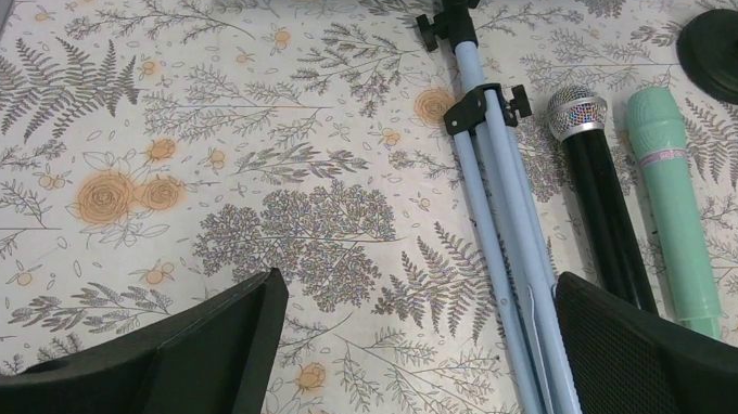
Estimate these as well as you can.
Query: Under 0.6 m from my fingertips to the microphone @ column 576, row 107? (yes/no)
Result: yes
